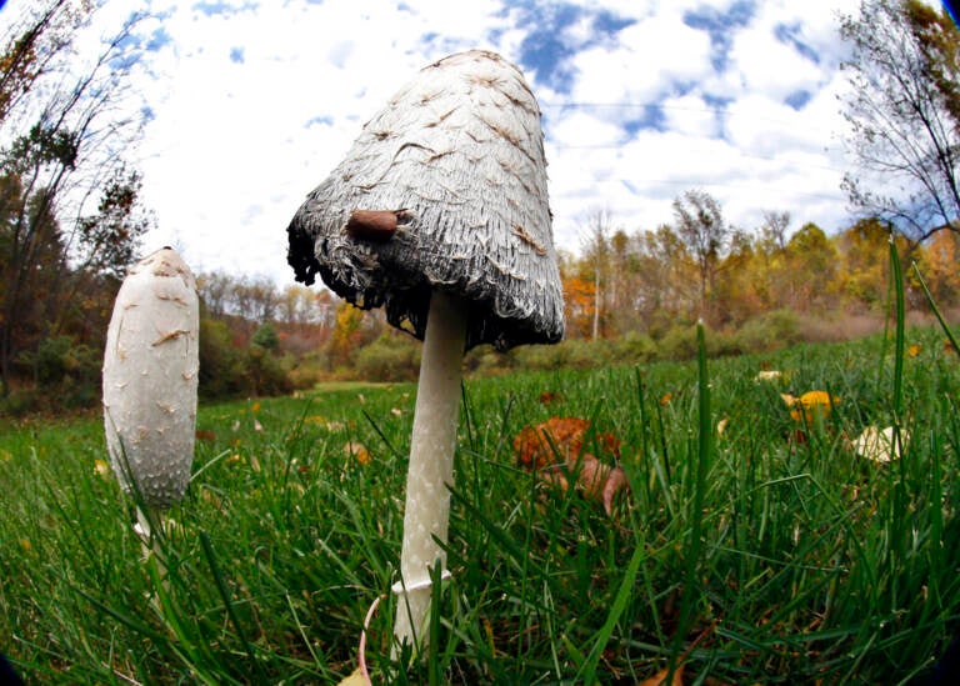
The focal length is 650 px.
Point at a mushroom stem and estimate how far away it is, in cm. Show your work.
Position in the image: (431, 464)
Edges: (411, 644), (449, 294)
Apparent span = sqrt((449 - 411)^2 + (644 - 294)^2) = 352 px
True span: about 12.1 cm
Depth = focal length * true span / apparent span = 650 * 12.1 / 352 = 22.3 cm
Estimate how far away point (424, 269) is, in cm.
18.8
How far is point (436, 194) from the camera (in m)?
0.19
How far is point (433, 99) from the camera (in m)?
0.21
